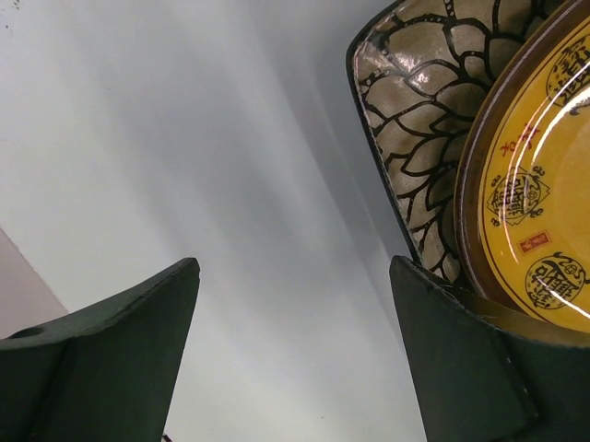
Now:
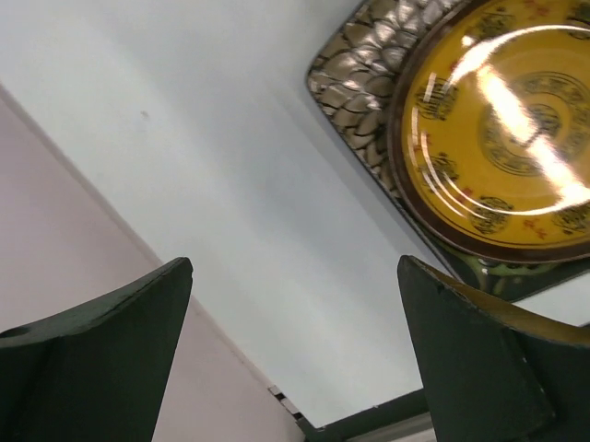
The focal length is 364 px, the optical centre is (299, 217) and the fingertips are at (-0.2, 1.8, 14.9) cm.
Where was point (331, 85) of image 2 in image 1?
[389, 74]
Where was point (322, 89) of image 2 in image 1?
[372, 79]
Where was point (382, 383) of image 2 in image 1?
out of view
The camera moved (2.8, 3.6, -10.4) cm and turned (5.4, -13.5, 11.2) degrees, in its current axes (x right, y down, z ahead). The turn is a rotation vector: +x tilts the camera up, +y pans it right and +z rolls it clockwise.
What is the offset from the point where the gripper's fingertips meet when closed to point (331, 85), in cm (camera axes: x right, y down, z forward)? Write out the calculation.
In image 1: (389, 74)
Lens distortion: small
Without the rotation = (389, 74) rotated by (-5.4, 13.5, -11.2) degrees = (453, 79)
Shift in x = 453 − 331 = 122 px
Pixels from centre = 453 − 299 = 154 px
Depth = (focal length × move right − pixels from centre × move ahead) / shift = (364 × 2.8 − 154 × (-10.4)) / 122 = (1019.2 − (-1601.6)) / 122 = 2620.8 / 122 = 21.5 cm
Right of the camera = (x − centre x) × depth / focal length = (331 − 299) × 21.5 / 364 = 1.9 cm
Down from the camera = (y − centre y) × depth / focal length = (85 − 217) × 21.5 / 364 = -7.8 cm
Offset = (right, down, depth) − fingertips = (1.9, -7.8, 21.5) − (-0.2, 1.8, 14.9) = (2.1, -9.6, 6.6) cm
Is that point where the fingertips would close? no
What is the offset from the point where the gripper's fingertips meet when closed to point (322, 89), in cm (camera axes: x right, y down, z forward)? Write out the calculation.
In image 1: (372, 79)
Lens distortion: small
Without the rotation = (372, 79) rotated by (-5.4, 13.5, -11.2) degrees = (436, 89)
Shift in x = 436 − 322 = 114 px
Pixels from centre = 436 − 299 = 137 px
Depth = (focal length × move right − pixels from centre × move ahead) / shift = (364 × 2.8 − 137 × (-10.4)) / 114 = (1019.2 − (-1424.8)) / 114 = 2444 / 114 = 21.4 cm
Right of the camera = (x − centre x) × depth / focal length = (322 − 299) × 21.4 / 364 = 1.4 cm
Down from the camera = (y − centre y) × depth / focal length = (89 − 217) × 21.4 / 364 = -7.5 cm
Offset = (right, down, depth) − fingertips = (1.4, -7.5, 21.4) − (-0.2, 1.8, 14.9) = (1.6, -9.3, 6.5) cm
Is that point where the fingertips would close? no
